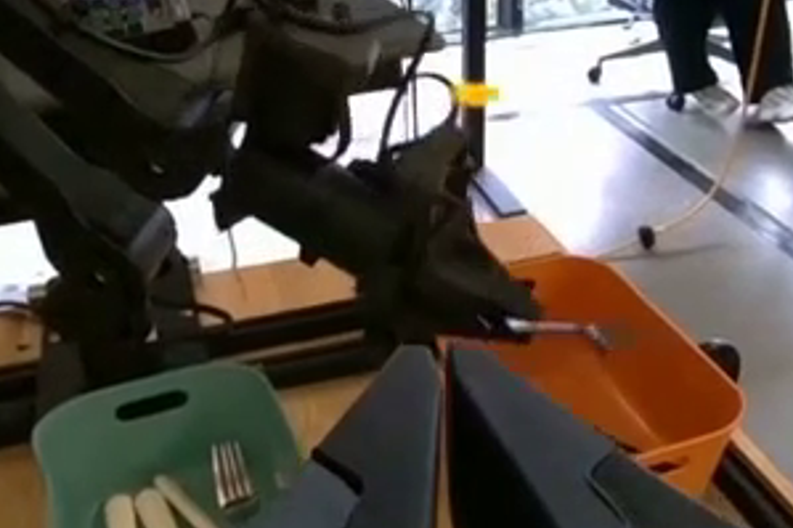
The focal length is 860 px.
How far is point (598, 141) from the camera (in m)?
3.01
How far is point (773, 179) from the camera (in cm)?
270.8
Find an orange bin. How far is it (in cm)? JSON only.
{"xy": [648, 391], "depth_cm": 59.5}
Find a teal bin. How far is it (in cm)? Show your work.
Position in the image: (136, 433)
Endpoints: (45, 490), (290, 430)
Size in the image = √((290 − 45)² + (490 − 430)²) = 252 px
Physical size ≈ 15.1 cm
Distance from the camera = focal length × physical size / size in the image = 860 × 15.1 / 252 = 51.5 cm
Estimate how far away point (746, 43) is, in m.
2.84
